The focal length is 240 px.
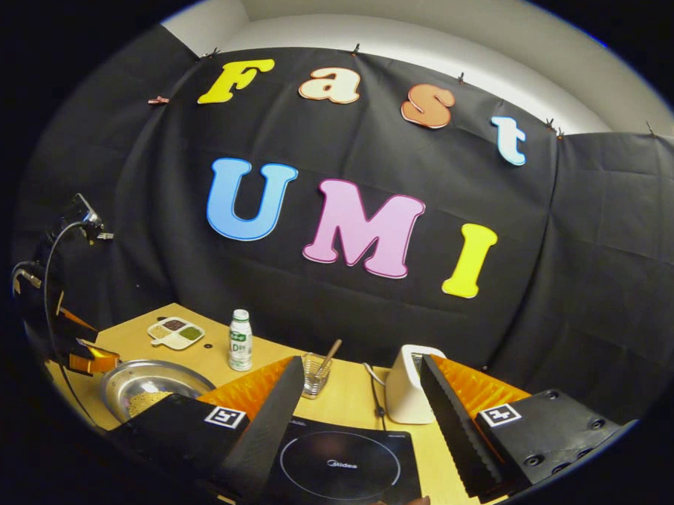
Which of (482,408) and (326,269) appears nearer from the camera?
(482,408)

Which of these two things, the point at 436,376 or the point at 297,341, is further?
the point at 297,341

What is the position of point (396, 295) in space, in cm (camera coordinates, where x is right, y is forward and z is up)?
(21.3, 82.9, -17.9)

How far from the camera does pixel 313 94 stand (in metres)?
0.79

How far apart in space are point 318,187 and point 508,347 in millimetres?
1109

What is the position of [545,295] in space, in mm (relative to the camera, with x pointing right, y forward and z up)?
(866, 708, -211)

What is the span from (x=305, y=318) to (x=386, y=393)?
0.43 meters

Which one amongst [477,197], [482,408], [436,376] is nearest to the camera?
[482,408]

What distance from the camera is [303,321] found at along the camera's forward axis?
2.832ft

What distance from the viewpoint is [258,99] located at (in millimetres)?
764

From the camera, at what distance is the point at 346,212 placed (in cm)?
82.3

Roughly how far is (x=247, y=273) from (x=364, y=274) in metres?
0.44

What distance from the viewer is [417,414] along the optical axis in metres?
0.39

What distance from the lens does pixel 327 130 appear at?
81.1 cm

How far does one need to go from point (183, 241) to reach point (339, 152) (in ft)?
2.33

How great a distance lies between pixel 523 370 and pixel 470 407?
3.433 feet

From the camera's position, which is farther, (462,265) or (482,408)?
(462,265)

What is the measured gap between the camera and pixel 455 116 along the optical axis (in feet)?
2.53

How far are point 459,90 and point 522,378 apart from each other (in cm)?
149.9

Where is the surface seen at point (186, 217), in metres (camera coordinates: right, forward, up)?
(-0.589, 0.792, 0.154)

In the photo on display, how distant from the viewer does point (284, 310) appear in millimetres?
864

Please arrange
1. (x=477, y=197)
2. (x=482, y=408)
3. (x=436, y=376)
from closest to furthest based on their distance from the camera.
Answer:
1. (x=482, y=408)
2. (x=436, y=376)
3. (x=477, y=197)

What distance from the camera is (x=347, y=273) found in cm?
83.6
